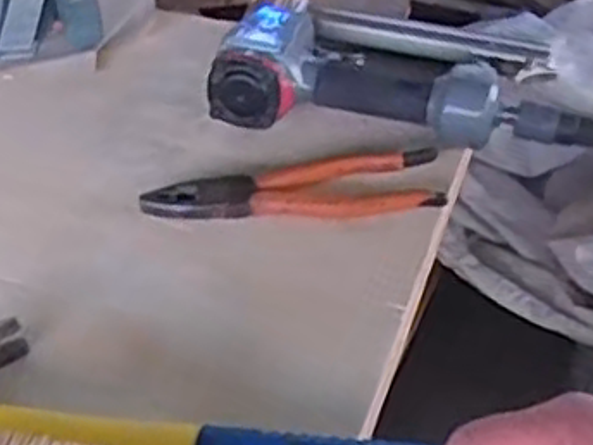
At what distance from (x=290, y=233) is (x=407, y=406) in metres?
0.61

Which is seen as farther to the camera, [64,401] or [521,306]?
[521,306]

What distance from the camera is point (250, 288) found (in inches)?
25.32

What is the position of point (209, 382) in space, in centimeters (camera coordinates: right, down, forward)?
(-4.9, 8.9, 59.0)

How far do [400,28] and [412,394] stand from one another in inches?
21.91

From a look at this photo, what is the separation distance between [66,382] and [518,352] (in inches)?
28.49

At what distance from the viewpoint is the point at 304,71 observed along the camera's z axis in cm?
72.0

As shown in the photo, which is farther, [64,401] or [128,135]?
[128,135]

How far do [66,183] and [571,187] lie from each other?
72.8cm

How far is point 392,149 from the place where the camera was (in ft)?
2.43

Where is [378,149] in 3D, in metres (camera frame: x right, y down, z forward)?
(0.058, -0.052, 0.740)

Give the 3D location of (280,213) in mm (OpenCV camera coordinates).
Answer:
(-11, -6, 683)

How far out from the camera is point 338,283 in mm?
646

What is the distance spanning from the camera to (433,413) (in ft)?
4.03

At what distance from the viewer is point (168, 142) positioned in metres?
0.75

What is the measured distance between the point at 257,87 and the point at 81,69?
0.567 ft

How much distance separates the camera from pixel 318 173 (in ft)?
2.28

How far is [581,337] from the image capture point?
3.835 feet

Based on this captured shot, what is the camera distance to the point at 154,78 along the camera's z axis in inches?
31.77

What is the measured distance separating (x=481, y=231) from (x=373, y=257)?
62.9cm

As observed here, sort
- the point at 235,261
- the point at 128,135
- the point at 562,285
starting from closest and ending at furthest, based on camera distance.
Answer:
the point at 235,261
the point at 128,135
the point at 562,285

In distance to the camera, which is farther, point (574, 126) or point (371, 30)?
point (371, 30)

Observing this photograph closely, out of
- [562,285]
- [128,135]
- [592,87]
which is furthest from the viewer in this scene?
[562,285]
